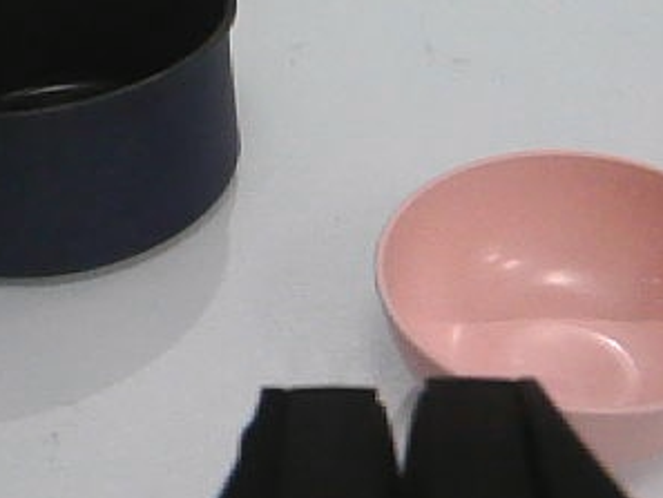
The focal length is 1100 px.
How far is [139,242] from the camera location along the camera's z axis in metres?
0.47

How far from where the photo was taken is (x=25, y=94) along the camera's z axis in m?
0.56

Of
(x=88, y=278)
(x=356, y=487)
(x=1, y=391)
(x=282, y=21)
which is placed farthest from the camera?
(x=282, y=21)

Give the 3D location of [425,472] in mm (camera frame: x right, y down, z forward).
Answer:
(8, 19, 93)

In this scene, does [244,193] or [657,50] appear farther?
[657,50]

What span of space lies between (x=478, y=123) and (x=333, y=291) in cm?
14.2

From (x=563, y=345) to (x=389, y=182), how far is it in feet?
0.44

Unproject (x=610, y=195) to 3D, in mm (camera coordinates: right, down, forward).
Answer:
(107, -20, 416)

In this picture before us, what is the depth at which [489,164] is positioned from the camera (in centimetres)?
41.3

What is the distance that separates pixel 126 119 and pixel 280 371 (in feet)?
0.37

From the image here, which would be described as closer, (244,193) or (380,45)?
(244,193)

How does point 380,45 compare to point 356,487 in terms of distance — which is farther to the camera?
point 380,45

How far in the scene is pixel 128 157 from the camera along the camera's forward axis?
0.43 m

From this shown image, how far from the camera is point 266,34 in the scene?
62.2 centimetres

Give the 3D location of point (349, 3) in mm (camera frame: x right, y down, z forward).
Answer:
(11, -147, 649)

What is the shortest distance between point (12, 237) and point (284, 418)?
36.1 centimetres

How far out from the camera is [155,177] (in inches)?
17.71

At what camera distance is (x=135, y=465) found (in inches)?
15.12

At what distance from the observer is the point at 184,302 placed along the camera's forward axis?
1.469 feet

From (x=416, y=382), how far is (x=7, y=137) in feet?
0.57

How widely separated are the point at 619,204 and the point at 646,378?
6.8 centimetres

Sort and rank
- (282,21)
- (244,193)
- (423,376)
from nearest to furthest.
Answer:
(423,376)
(244,193)
(282,21)

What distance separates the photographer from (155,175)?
1.473 feet
